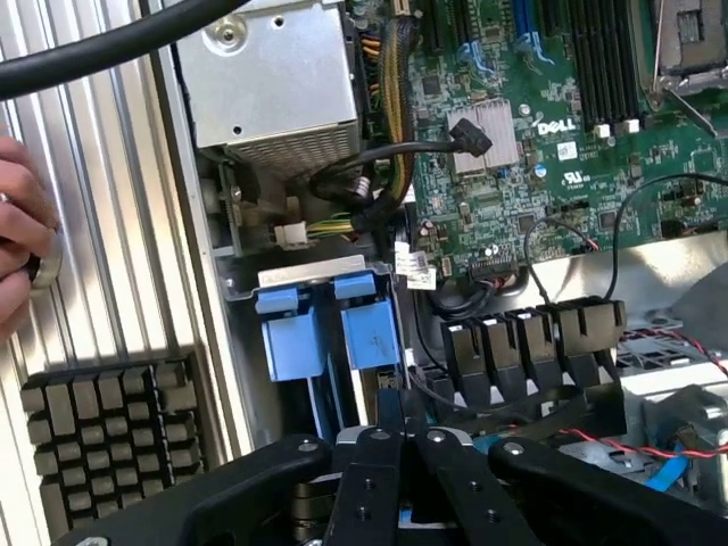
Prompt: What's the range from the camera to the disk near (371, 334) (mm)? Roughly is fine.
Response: 187

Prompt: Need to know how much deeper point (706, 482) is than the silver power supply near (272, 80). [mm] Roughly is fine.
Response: 32

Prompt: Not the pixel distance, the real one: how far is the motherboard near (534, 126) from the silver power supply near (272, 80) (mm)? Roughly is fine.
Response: 217

